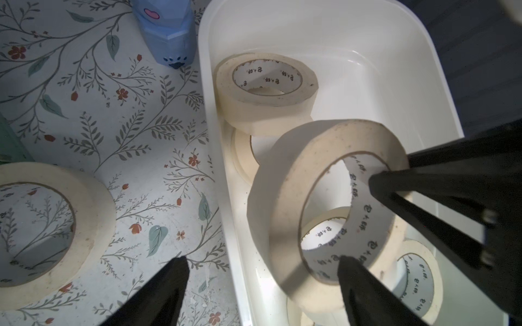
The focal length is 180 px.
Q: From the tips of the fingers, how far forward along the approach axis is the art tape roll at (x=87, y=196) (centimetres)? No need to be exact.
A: 8
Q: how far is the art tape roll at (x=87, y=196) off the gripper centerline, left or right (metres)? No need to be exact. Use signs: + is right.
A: -0.16
